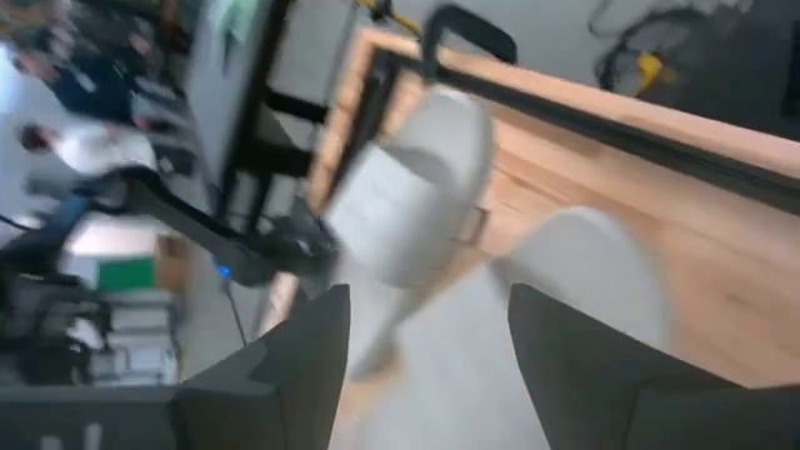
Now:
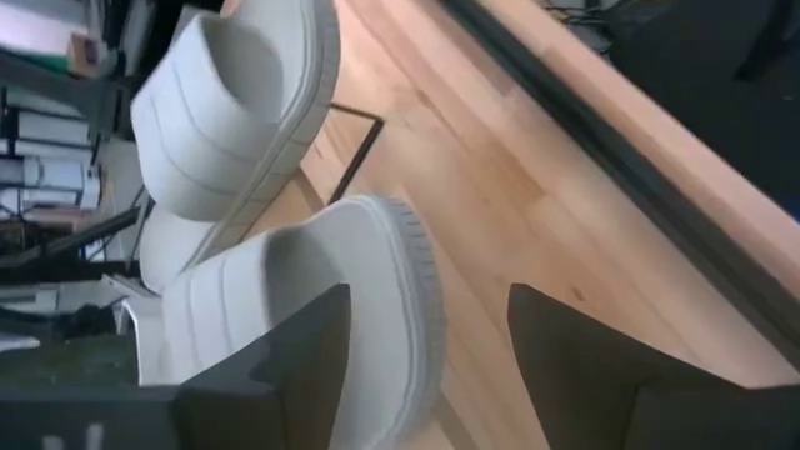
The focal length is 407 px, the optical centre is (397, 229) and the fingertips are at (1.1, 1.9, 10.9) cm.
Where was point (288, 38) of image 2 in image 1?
[453, 140]
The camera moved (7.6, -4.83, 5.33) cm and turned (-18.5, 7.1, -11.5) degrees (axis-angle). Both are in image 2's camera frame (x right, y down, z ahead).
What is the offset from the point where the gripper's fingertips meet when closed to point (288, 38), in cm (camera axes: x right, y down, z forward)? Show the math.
In image 1: (453, 140)
Lens distortion: small
With the camera's turn undone = (453, 140) rotated by (18.5, -7.1, 11.5) degrees = (439, -1)
Disparity in x = 439 - 288 = 151 px
Pixels from centre = 439 - 397 = 42 px
Depth = (focal length × move right - pixels from centre × move ahead) / disparity = (407 × 7.6 - 42 × 5.33) / 151 = (3093.2 - 223.86) / 151 = 2869.34 / 151 = 19.0 cm
Right of the camera = (x - centre x) × depth / focal length = (288 - 397) × 19.0 / 407 = -5.1 cm
Down from the camera = (y - centre y) × depth / focal length = (38 - 229) × 19.0 / 407 = -8.9 cm
Offset = (right, down, depth) - fingertips = (-5.1, -8.9, 19.0) - (1.1, 1.9, 10.9) = (-6.2, -10.8, 8.1) cm
Between the fingers? no
